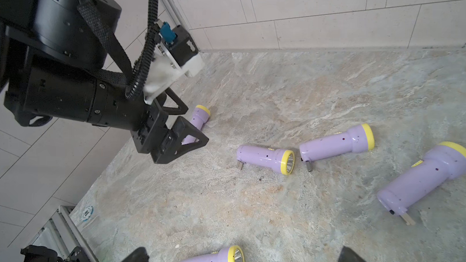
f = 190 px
how far from the lavender flashlight seen at 448,161 are the gripper tips right now
[centimetres] Looks like 33.9 cm.
